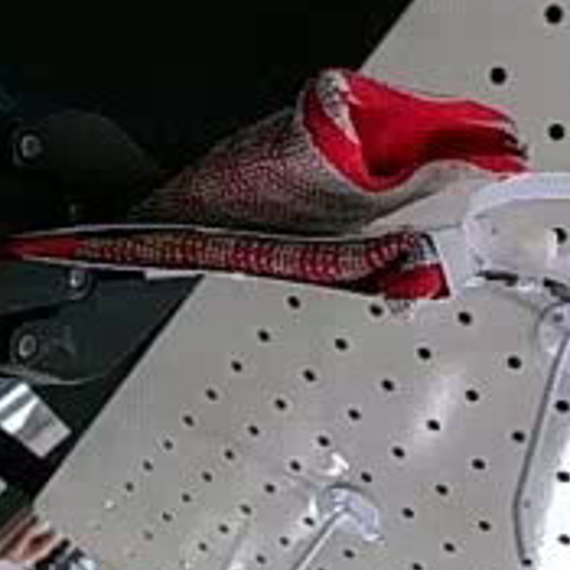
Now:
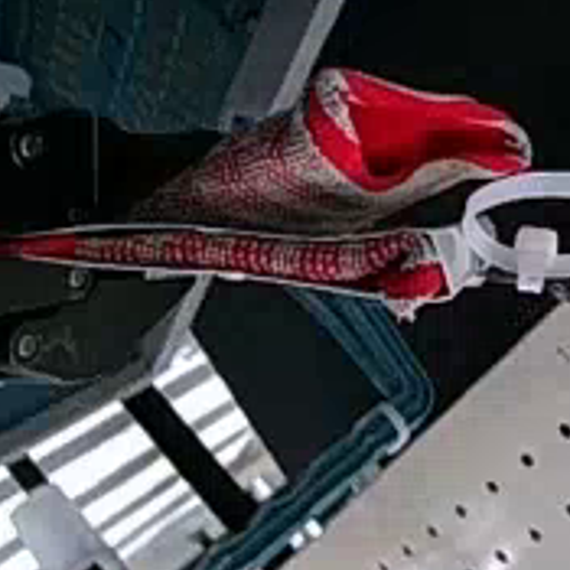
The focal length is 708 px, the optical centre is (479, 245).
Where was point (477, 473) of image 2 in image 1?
[222, 357]
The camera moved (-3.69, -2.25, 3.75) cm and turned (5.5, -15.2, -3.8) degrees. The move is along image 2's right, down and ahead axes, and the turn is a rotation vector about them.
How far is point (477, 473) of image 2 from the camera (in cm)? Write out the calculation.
Same point in image 1: (222, 357)
Lens distortion: small
Corrected for the turn = (222, 357) rotated by (-5.5, 15.2, 3.8) degrees = (409, 409)
Parallax in x = 409 - 477 = -68 px
Pixels from centre = 409 - 479 = -70 px
Depth = (focal length · move right - pixels from centre · move ahead) / parallax = (708 · (-3.69) - (-70) · 3.75) / (-68) = (-2612.52 - (-262.5)) / (-68) = -2350.02 / (-68) = 34.6 cm
